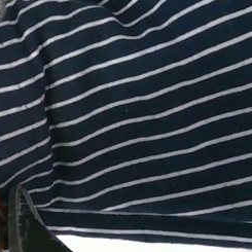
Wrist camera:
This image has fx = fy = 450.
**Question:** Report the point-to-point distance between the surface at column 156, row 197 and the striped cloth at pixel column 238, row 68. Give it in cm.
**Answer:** 5.1 cm

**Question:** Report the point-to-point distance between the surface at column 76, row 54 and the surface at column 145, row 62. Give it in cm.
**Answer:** 2.3 cm

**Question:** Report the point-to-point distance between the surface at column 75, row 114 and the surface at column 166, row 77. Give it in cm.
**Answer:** 3.3 cm

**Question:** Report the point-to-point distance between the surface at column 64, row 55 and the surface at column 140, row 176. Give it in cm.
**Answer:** 5.0 cm

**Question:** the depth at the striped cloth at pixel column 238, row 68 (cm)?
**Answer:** 14.7 cm

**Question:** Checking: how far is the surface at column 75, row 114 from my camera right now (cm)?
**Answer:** 15.8 cm

